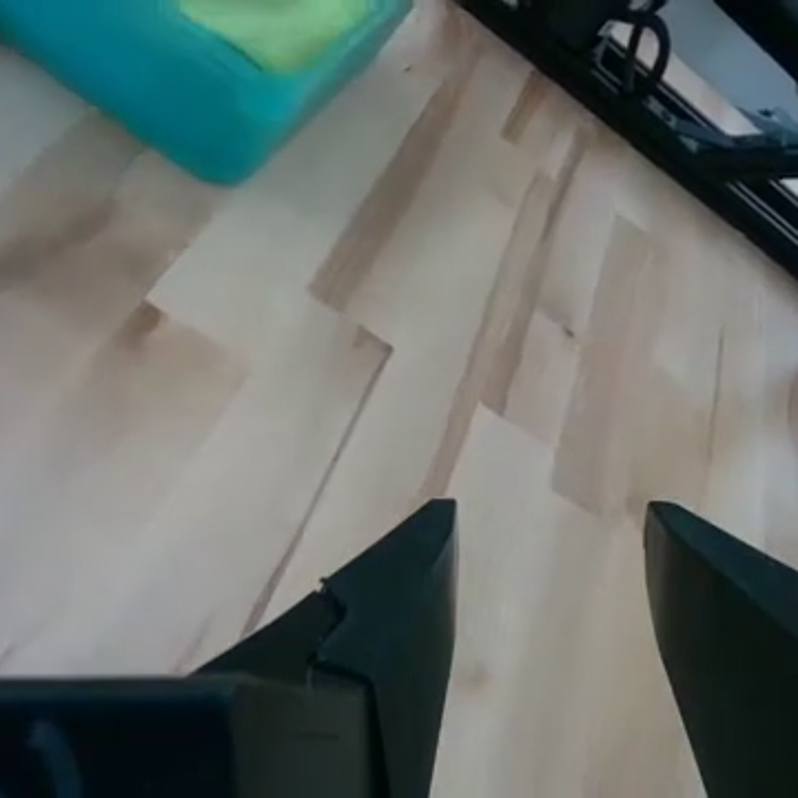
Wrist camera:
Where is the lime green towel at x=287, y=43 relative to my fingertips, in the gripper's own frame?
Left 8.5 centimeters; up 9.1 centimeters; forward 19.6 centimeters

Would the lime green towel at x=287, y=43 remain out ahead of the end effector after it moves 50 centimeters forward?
No

